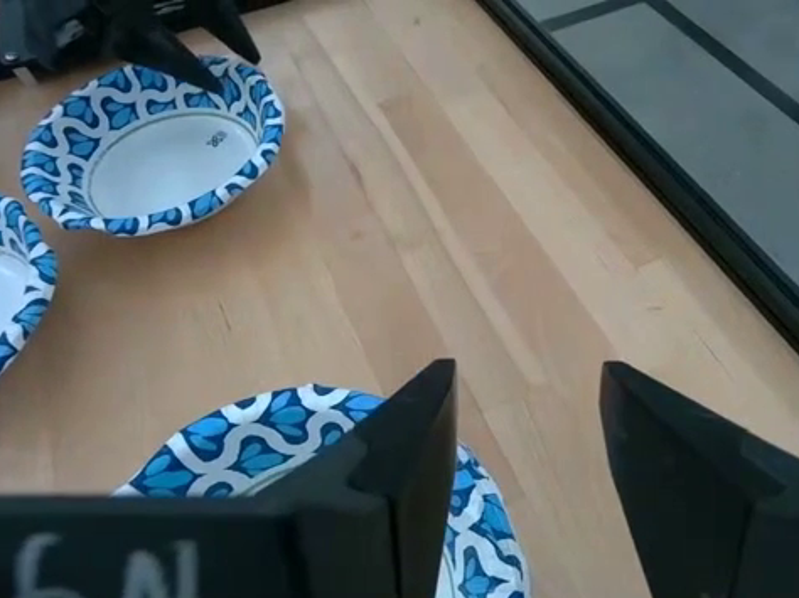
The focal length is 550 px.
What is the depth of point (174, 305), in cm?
37.7
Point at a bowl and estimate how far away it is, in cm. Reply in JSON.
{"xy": [150, 149], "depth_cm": 43.9}
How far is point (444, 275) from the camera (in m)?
0.395
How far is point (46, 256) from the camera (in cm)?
34.2
